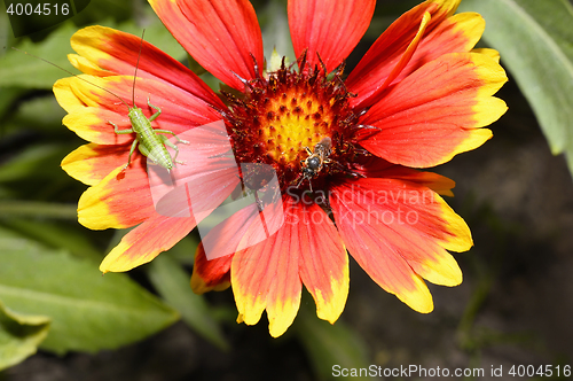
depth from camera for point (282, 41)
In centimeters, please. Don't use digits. Fourteen centimetres
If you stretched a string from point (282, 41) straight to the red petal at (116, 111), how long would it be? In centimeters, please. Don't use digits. Six centimetres
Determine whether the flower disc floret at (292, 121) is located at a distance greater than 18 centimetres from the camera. Nope
